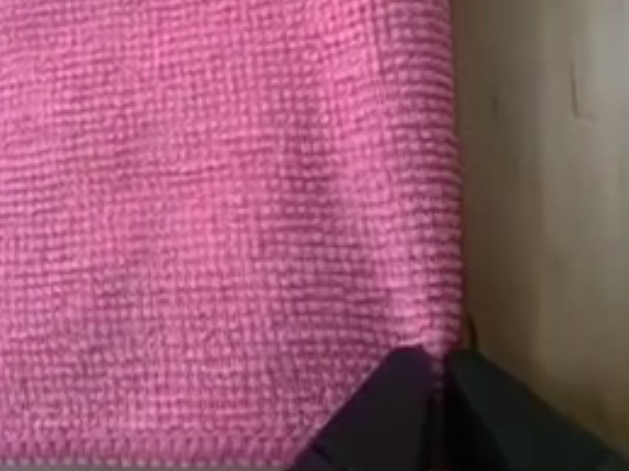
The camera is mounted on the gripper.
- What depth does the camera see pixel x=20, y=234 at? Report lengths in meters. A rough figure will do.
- Roughly 0.13 meters from the viewpoint.
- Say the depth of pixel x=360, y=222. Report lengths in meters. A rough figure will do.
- 0.11 meters from the camera.
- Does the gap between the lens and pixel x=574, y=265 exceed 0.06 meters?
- Yes
